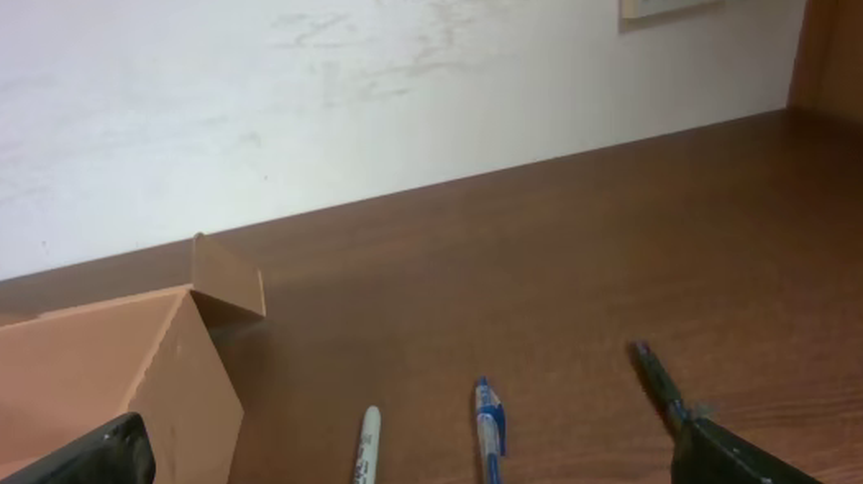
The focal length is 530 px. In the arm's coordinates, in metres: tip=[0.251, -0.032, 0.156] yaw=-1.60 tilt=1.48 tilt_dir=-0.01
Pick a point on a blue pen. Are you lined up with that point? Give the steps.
Blue pen: pixel (489, 406)
Going straight down, the gripper lands: below the picture
Gap right in the picture ≈ 0.015 m
Gap up in the picture ≈ 0.162 m
Picture right, in the arm's axes = (cos(yaw), sin(yaw)) = (cos(-1.60), sin(-1.60)) = (-0.029, -1.000)
Picture up, in the arm's axes = (-sin(yaw), cos(yaw)) = (1.000, -0.029)
Move = gap right × picture right + gap up × picture up = 0.015 × (-0.029, -1.000) + 0.162 × (1.000, -0.029) = (0.162, -0.020) m
Goal = tip + move = (0.251, -0.032) + (0.162, -0.020) = (0.413, -0.052) m
Length of the move = √(0.162² + (-0.020)²) = 0.163 m
Lined up (within 0.02 m)? 0.163 ≥ 0.02, so no
